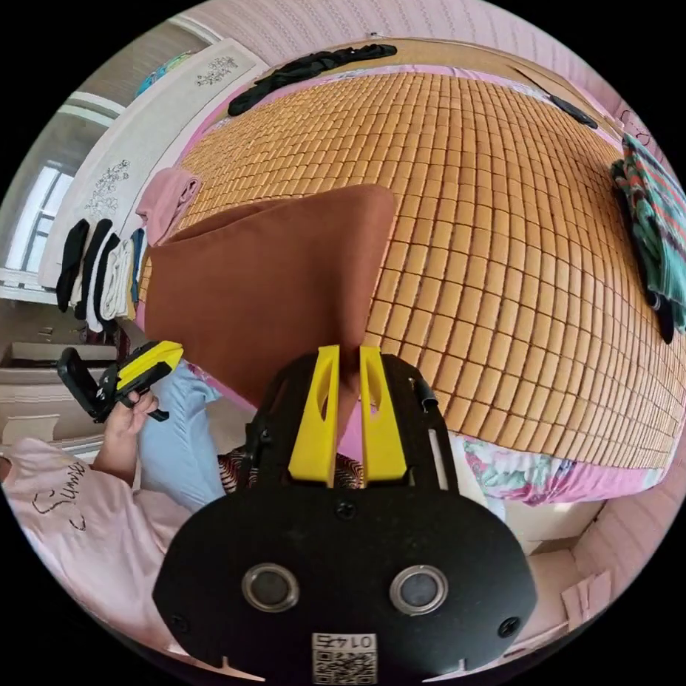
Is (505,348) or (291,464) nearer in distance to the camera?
(291,464)

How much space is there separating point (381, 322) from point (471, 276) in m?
0.115

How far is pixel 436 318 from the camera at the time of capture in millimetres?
207

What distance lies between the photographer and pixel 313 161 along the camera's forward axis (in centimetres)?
28.9

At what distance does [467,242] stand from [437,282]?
0.207 feet

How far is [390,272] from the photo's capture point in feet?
0.745

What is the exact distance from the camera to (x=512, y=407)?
0.172m

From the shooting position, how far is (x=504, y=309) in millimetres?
181

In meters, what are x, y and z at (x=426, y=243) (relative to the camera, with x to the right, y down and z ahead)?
(0.097, -0.116, 0.214)

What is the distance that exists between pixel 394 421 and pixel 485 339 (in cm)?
17.7

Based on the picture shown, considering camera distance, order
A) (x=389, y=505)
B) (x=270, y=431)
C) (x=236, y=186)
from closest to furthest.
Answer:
(x=389, y=505)
(x=270, y=431)
(x=236, y=186)

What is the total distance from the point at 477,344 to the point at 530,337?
6.7 centimetres

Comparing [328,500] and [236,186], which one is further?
[236,186]

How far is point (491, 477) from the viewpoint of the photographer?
0.179m

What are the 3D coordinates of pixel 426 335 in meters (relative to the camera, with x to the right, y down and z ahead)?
(0.089, -0.008, 0.210)

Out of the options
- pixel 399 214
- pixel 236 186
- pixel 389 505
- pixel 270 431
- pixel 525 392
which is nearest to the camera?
pixel 389 505

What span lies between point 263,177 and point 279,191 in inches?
3.29

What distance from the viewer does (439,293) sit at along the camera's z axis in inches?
8.14

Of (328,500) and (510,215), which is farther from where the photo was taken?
(510,215)

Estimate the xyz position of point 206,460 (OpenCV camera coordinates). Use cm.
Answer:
(-27.5, 23.4, 32.2)

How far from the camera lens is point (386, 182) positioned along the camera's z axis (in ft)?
0.790

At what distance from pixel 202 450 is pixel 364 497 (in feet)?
1.473

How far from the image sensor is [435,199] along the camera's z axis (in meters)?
0.214
